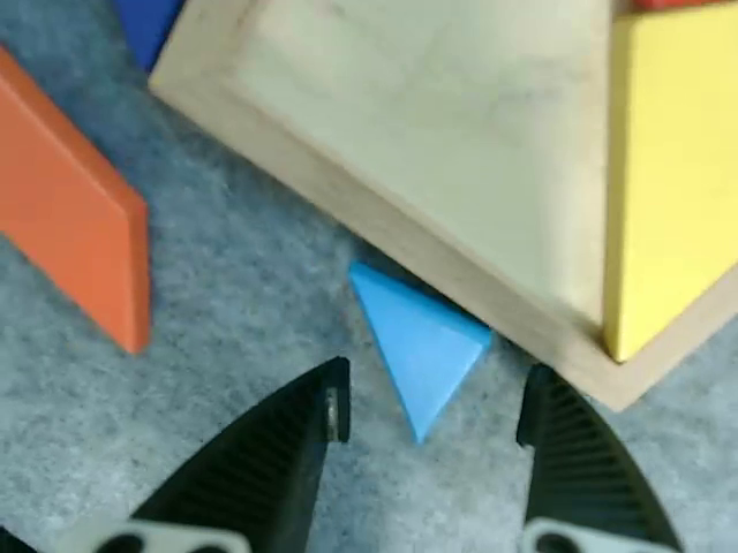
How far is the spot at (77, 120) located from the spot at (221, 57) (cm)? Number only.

3.6

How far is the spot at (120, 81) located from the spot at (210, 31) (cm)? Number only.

2.4

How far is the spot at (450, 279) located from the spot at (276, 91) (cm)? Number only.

4.9

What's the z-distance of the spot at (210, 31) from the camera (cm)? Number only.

9.1

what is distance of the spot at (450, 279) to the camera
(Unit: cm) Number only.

10.6

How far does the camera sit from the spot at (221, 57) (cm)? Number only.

9.2

